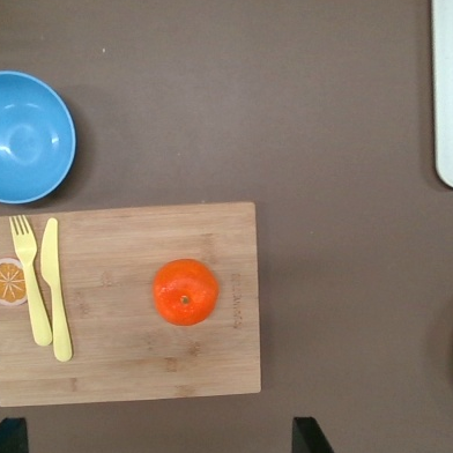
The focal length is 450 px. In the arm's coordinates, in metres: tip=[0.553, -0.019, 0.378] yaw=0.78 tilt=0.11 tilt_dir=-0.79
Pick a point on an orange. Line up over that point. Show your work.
Orange: pixel (184, 284)
Going straight down, the gripper lands at: (181, 249)
Gap right in the picture ≈ 0.003 m
Gap up in the picture ≈ -0.028 m
Picture right, in the arm's axes = (cos(yaw), sin(yaw)) = (cos(0.78), sin(0.78)) = (0.711, 0.703)
Picture up, in the arm's axes = (-sin(yaw), cos(yaw)) = (-0.703, 0.711)
Move = gap right × picture right + gap up × picture up = 0.003 × (0.711, 0.703) + (-0.028) × (-0.703, 0.711) = (0.022, -0.018) m
New position = tip + move = (0.553, -0.019) + (0.022, -0.018) = (0.575, -0.037) m
Length of the move = √(0.022² + (-0.018)²) = 0.028 m
Lined up before moving (within 0.02 m)? 0.028 ≥ 0.02, so no
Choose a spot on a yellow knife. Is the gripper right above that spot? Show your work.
Yellow knife: pixel (49, 255)
Going straight down, the gripper lands at: (181, 249)
Gap right in the picture ≈ -0.155 m
Gap up in the picture ≈ -0.004 m
Picture right, in the arm's axes = (cos(yaw), sin(yaw)) = (cos(0.78), sin(0.78)) = (0.711, 0.703)
Picture up, in the arm's axes = (-sin(yaw), cos(yaw)) = (-0.703, 0.711)
Move = gap right × picture right + gap up × picture up = -0.155 × (0.711, 0.703) + (-0.004) × (-0.703, 0.711) = (-0.107, -0.112) m
New position = tip + move = (0.553, -0.019) + (-0.107, -0.112) = (0.446, -0.131) m
Length of the move = √((-0.107)² + (-0.112)²) = 0.155 m
Lined up (within 0.02 m)? 0.155 ≥ 0.02, so no
